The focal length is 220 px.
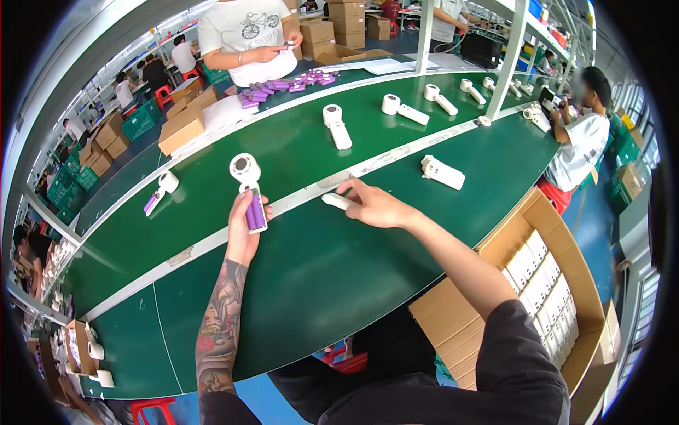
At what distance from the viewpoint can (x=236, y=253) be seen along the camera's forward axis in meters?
0.38

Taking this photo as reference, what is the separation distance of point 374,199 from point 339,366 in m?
0.52

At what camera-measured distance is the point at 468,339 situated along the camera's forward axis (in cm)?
35.7

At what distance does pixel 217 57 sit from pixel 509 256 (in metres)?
1.30

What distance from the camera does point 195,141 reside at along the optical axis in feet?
2.22

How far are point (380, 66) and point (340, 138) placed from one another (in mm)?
645

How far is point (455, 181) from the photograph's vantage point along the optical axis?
0.48 metres

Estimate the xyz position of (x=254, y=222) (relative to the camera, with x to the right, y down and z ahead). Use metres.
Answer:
(-0.160, 0.009, 0.419)

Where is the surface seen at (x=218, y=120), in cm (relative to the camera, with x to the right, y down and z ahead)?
(-46.0, -38.4, 71.6)

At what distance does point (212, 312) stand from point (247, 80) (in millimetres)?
958

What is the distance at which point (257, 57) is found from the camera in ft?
2.10

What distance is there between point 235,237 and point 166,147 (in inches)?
24.97

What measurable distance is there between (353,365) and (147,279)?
63.6cm

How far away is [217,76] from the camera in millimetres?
2768

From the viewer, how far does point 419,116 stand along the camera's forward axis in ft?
2.06

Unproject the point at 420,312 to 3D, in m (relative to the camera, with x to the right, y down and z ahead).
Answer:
(0.192, 0.211, 0.424)

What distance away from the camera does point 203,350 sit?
0.873ft

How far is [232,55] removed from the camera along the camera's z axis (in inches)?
24.32
